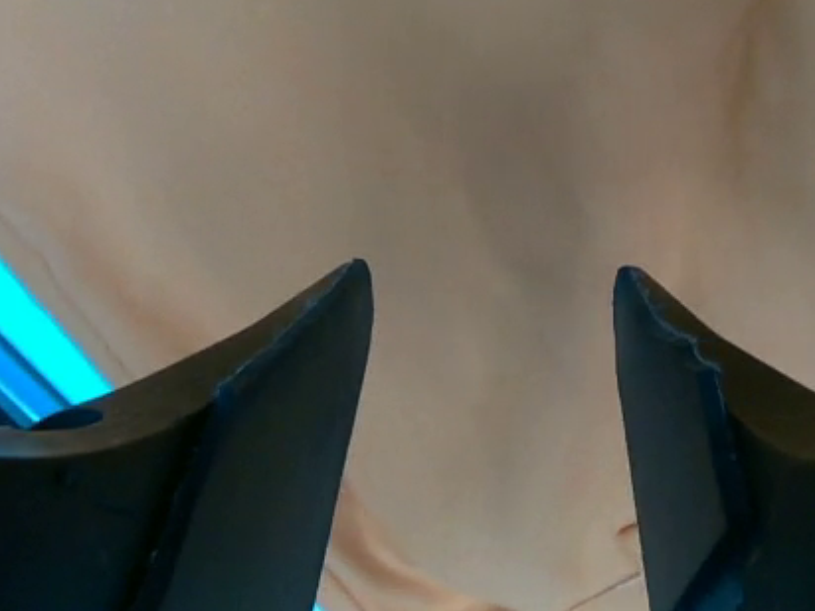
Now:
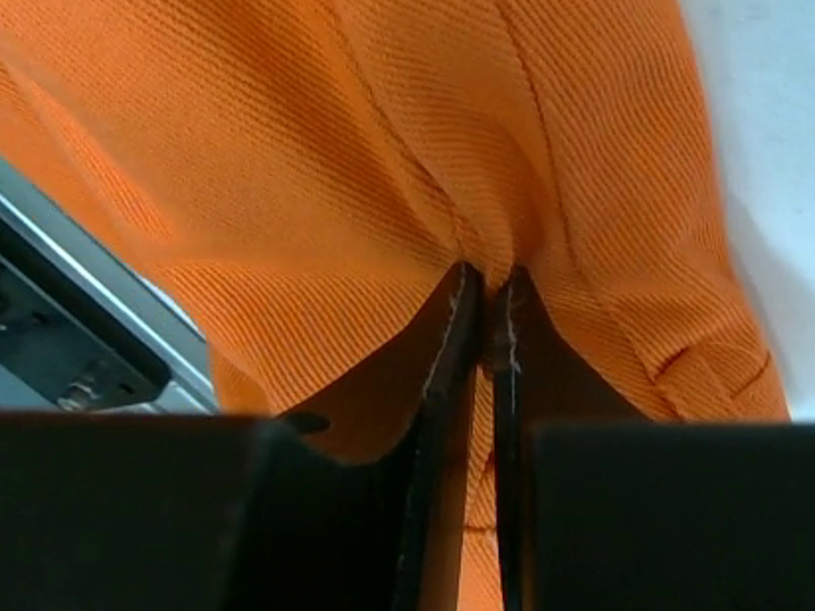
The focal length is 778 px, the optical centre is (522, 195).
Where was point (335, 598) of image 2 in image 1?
on the gripper
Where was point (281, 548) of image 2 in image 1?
on the gripper
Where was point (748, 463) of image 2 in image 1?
on the gripper
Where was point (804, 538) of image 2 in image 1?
on the gripper
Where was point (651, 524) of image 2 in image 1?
on the gripper
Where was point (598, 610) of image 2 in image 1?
on the gripper
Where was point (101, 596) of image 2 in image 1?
on the gripper
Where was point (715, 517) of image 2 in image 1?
on the gripper
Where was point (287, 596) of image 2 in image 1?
on the gripper
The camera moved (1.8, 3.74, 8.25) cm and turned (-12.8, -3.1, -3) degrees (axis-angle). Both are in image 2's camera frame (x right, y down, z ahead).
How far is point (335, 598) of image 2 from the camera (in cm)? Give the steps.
Match in image 1: it moves with the camera, so can't triangulate
Depth by eye: about 4.2 cm
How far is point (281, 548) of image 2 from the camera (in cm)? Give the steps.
Match in image 1: it moves with the camera, so can't triangulate
Depth by eye: about 3.2 cm
